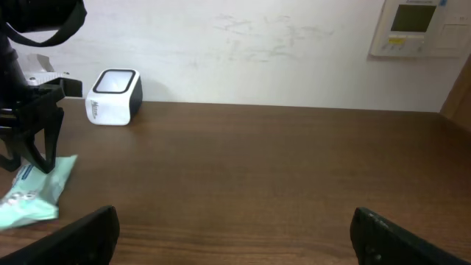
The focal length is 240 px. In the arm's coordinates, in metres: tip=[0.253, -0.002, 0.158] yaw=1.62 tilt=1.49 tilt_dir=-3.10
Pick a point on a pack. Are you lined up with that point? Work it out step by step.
Pack: at (37, 193)
Spot straight below the gripper: below the image
Error right in the image ≈ -0.228 m
Error up in the image ≈ 0.142 m
Image right, in the arm's axes = (cos(yaw), sin(yaw)) = (cos(1.62), sin(1.62)) = (-0.049, 0.999)
Image up, in the arm's axes = (-sin(yaw), cos(yaw)) = (-0.999, -0.049)
Move = error right × image right + error up × image up = -0.228 × (-0.049, 0.999) + 0.142 × (-0.999, -0.049) = (-0.131, -0.235) m
Target = tip + move = (0.253, -0.002) + (-0.131, -0.235) = (0.122, -0.237) m
Length of the move = √((-0.131)² + (-0.235)²) = 0.269 m
Lined up (within 0.02 m)? 0.269 ≥ 0.02, so no
